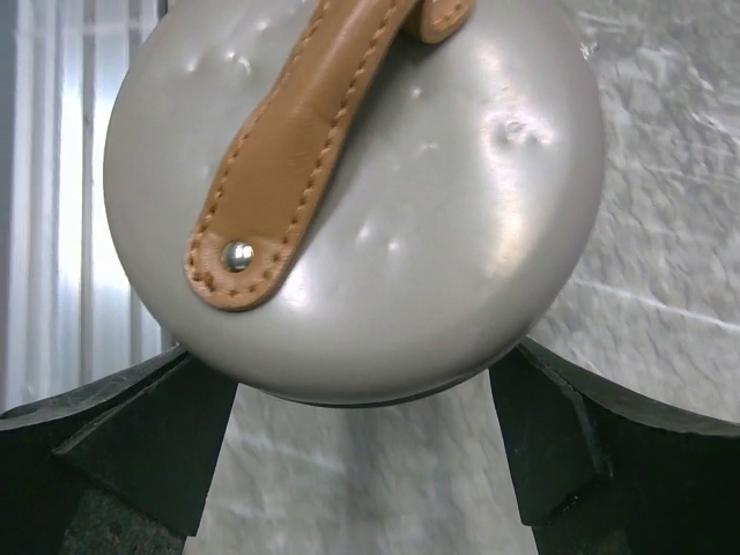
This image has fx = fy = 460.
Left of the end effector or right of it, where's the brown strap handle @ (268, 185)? left
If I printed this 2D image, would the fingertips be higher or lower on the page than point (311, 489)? higher
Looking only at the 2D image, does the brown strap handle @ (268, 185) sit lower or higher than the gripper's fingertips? higher
